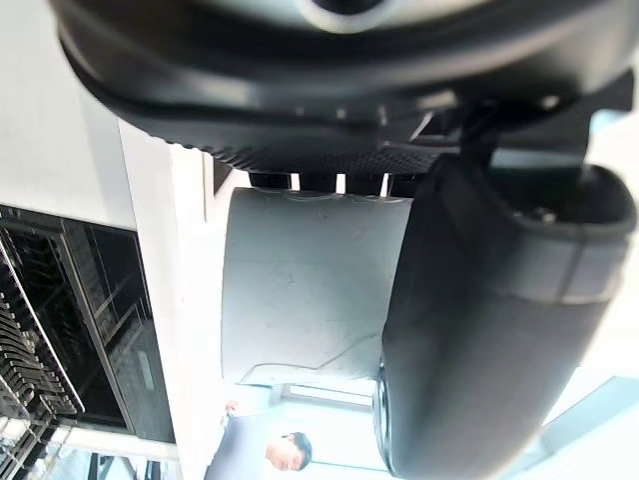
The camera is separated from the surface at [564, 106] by 44 mm.
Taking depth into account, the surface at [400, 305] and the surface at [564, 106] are 47 mm apart.
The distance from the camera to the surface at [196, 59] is 41 mm.
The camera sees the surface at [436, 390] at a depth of 58 mm.
